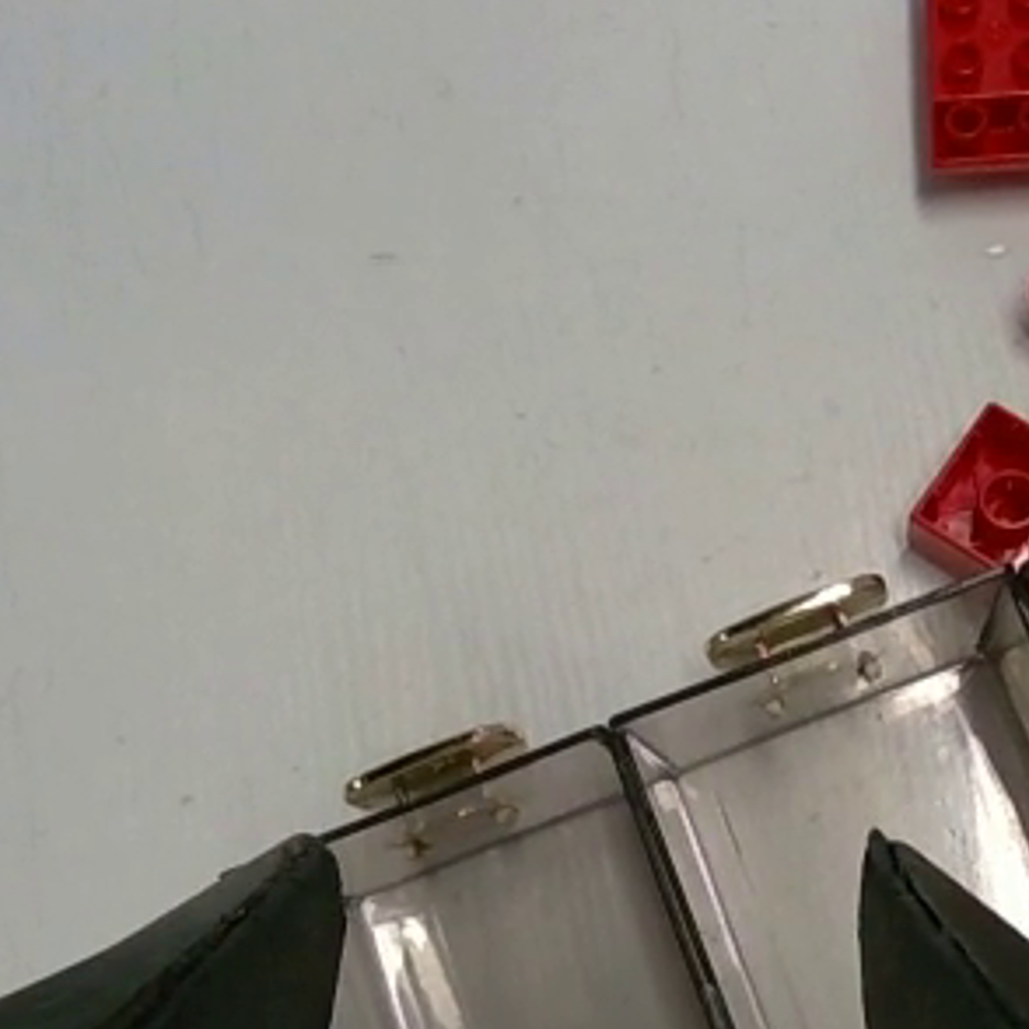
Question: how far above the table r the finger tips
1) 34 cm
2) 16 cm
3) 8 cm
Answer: 2) 16 cm

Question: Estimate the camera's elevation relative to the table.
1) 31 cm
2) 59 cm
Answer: 1) 31 cm

